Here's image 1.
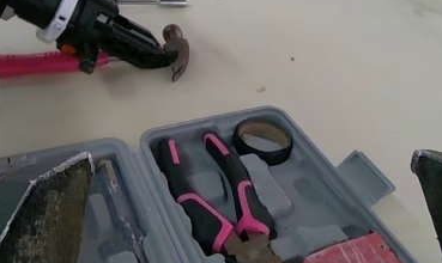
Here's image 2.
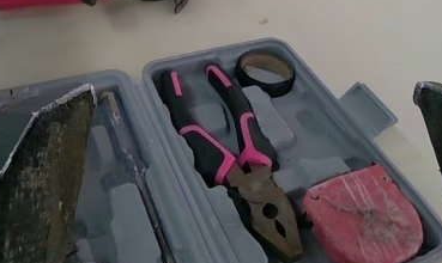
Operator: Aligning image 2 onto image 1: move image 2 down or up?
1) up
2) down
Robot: 2
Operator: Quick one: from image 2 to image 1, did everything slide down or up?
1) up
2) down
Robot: 2
